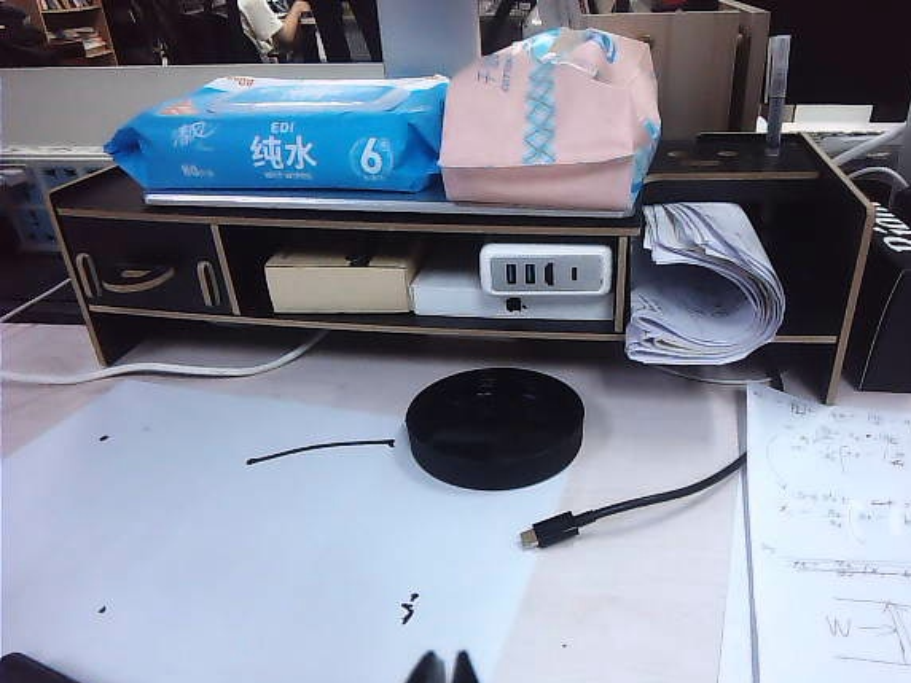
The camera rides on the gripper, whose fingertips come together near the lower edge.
Along the approach vector, what's the offset from the TCP to the blue wipes pack seen at (242, 131) (centimetres)? Answer in a sentence. To be level with the blue wipes pack seen at (242, 131), the gripper must still advance 36.7 centimeters.
Which direction and how far sideways to align the fingertips with the blue wipes pack seen at (242, 131) (centimetres)? Answer in a sentence. The lateral offset of the blue wipes pack seen at (242, 131) from the gripper fingertips is 15.8 centimeters to the left.
Give me the fingertip distance to the black round disc seen at (486, 429). Answer in centimetres. Answer in a sentence. The black round disc seen at (486, 429) sits 30.3 centimeters from the gripper's fingertips.
